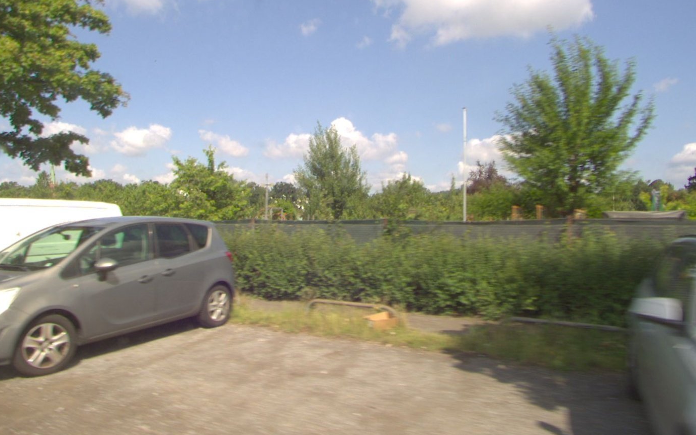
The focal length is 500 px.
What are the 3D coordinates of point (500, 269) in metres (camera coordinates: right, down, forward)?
(2.45, 0.81, 8.31)

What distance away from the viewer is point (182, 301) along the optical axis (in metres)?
6.54

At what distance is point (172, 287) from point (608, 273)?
6171 mm

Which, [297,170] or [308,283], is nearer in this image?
[308,283]

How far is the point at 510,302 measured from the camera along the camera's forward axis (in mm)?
8011

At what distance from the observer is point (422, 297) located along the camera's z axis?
8.61m

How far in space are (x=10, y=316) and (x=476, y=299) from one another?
21.2 feet

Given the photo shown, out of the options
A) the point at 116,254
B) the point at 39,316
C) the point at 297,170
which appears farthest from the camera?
the point at 297,170

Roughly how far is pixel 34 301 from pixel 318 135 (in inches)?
1178

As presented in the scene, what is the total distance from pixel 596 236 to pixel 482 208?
8196 millimetres

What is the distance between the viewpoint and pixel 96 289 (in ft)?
17.3

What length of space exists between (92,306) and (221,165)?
1571cm

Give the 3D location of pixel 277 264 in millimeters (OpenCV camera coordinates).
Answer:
(-1403, 892, 9704)

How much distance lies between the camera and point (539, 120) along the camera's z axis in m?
12.3

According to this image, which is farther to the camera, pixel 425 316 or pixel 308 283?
pixel 308 283

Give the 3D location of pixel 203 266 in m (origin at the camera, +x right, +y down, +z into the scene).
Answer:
(-2.03, 0.66, 6.80)

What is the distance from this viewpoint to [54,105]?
8.61 m

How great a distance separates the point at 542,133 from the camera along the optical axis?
11657 millimetres

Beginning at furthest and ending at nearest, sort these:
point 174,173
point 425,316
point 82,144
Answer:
point 174,173 > point 82,144 > point 425,316

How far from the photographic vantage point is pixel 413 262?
943 centimetres

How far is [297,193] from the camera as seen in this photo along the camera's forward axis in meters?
33.7

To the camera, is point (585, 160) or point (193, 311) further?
point (585, 160)

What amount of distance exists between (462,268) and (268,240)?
394 cm
